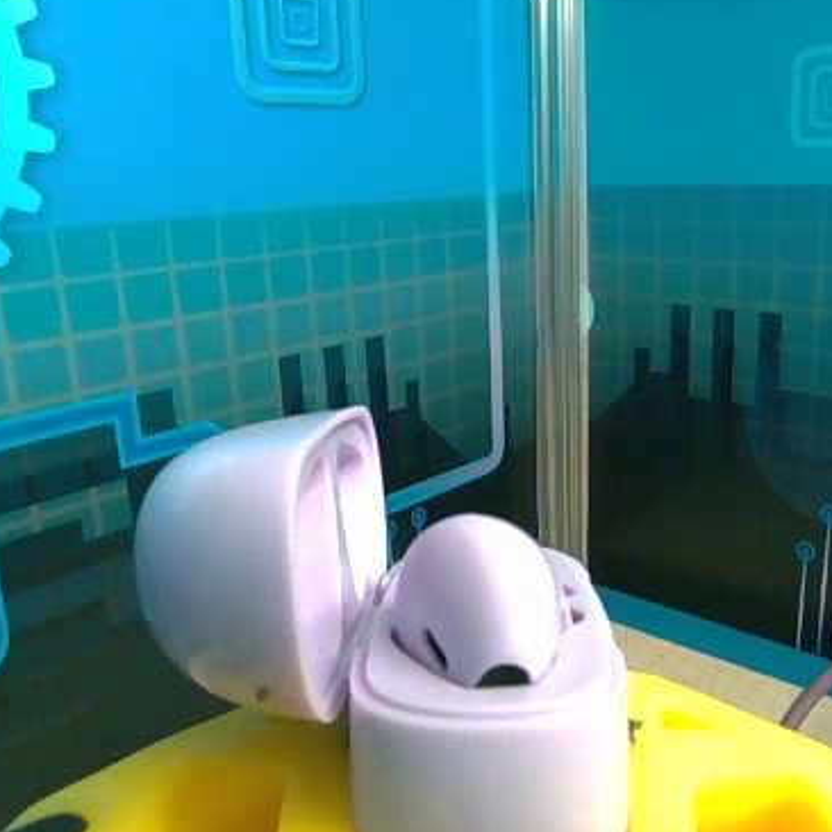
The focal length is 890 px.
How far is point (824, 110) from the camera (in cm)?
68.8
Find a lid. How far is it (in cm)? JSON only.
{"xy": [262, 526], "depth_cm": 5.9}
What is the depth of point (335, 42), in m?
0.658
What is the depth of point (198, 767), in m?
0.068
